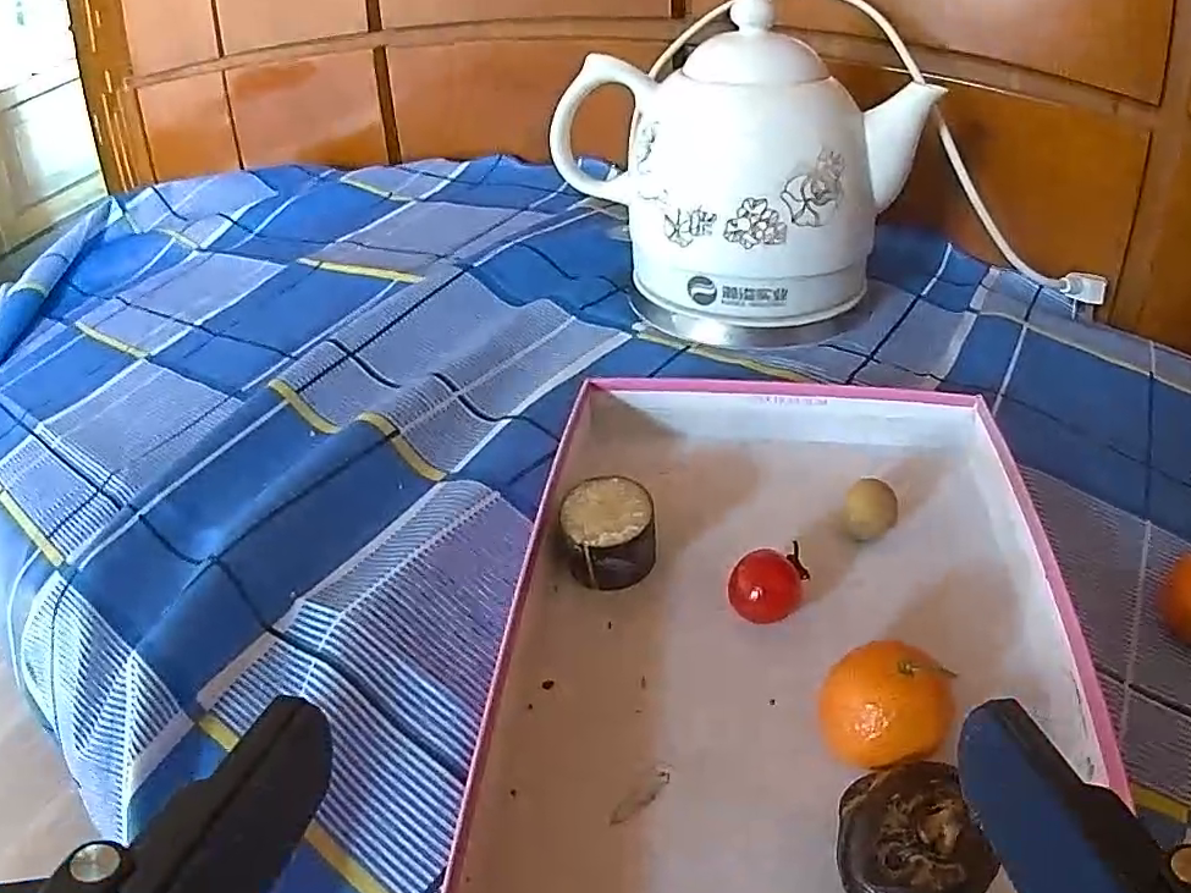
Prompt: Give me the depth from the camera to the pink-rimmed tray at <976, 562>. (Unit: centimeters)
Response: 28.7 cm

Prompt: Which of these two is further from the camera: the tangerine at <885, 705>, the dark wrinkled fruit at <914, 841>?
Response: the tangerine

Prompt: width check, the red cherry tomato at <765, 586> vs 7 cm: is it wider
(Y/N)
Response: N

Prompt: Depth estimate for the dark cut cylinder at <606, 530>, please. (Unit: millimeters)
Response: 273 mm

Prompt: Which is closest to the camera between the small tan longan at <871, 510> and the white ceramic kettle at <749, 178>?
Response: the small tan longan

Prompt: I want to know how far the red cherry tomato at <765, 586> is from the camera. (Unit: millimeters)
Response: 257 mm

